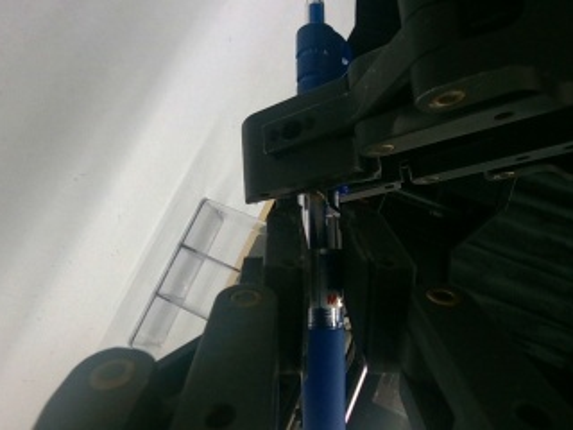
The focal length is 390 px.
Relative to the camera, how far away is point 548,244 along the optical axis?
7.562 feet

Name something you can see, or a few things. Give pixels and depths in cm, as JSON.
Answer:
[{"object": "pen", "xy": [324, 357], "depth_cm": 8.9}, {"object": "organiser", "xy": [194, 269], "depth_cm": 30.3}, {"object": "blue ribbed grip", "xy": [316, 49], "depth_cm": 9.4}]

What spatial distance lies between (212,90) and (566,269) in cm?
263.5

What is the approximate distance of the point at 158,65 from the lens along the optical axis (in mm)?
205

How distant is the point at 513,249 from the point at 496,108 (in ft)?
8.617

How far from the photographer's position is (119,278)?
25.0 cm

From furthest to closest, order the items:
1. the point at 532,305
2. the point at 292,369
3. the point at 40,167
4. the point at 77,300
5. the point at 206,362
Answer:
the point at 532,305 → the point at 77,300 → the point at 40,167 → the point at 292,369 → the point at 206,362

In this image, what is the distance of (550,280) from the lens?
7.365 ft

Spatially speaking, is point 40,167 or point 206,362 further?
point 40,167

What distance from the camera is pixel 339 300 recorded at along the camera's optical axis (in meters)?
0.090

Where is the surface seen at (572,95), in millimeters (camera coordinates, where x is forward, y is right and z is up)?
(61, 45, 19)

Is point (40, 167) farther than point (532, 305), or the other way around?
point (532, 305)

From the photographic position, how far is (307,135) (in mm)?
82

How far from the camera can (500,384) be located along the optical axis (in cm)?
5.1

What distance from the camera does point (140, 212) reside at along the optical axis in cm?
24.3

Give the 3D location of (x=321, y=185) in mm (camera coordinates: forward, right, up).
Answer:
(85, 8, 6)

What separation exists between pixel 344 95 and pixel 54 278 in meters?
0.185

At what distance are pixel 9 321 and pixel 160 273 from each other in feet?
0.394
